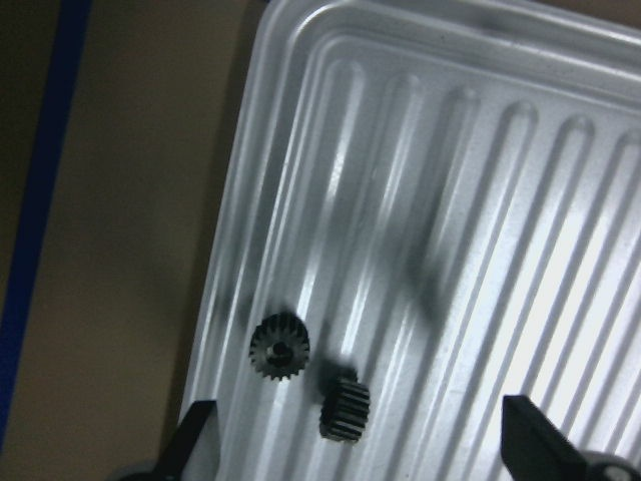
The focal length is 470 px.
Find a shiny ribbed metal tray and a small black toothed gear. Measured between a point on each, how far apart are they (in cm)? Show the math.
Shiny ribbed metal tray: pixel (433, 199), depth ≈ 16.1 cm
Small black toothed gear: pixel (278, 346), depth ≈ 16.8 cm
Gap in the image plane ≈ 7.5 cm
Depth gap = 16.8 - 16.1 = 0.7 cm
Distance = sqrt(gap in the image plane^2 + depth gap^2) = sqrt(7.5^2 + 0.7^2) = 7.5 cm
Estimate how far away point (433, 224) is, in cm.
16.2
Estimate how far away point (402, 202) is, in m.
0.161
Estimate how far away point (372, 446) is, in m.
0.182
